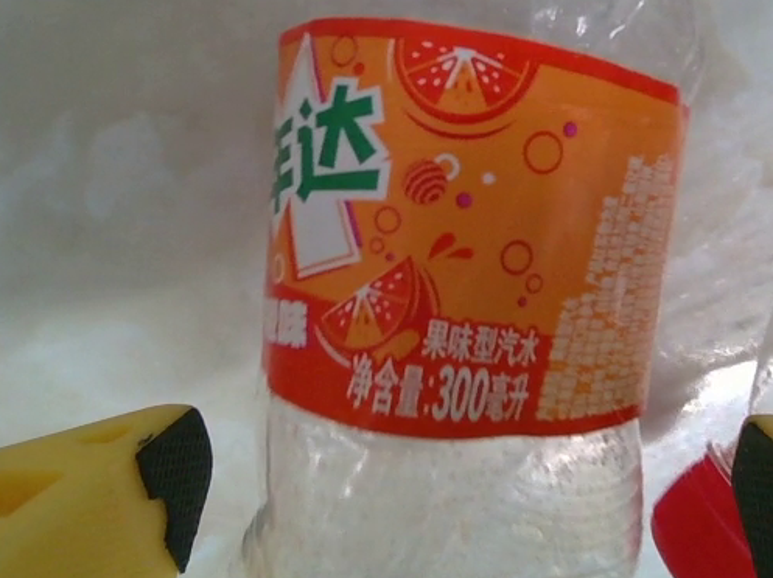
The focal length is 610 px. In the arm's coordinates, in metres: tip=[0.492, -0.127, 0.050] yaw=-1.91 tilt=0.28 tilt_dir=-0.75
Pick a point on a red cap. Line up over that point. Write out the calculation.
Red cap: at (688, 532)
Where the gripper would land: (454, 354)
Error right in the picture ≈ 0.035 m
Error up in the picture ≈ -0.016 m
Picture right, in the arm's axes = (cos(yaw), sin(yaw)) = (cos(-1.91), sin(-1.91)) = (-0.333, -0.943)
Picture up, in the arm's axes = (-sin(yaw), cos(yaw)) = (0.943, -0.333)
Move = error right × picture right + error up × picture up = 0.035 × (-0.333, -0.943) + (-0.016) × (0.943, -0.333) = (-0.027, -0.028) m
Goal = tip + move = (0.492, -0.127) + (-0.027, -0.028) = (0.465, -0.155) m
Distance to move = √((-0.027)² + (-0.028)²) = 0.039 m
Lined up before the move (within 0.02 m)? 0.039 ≥ 0.02, so no
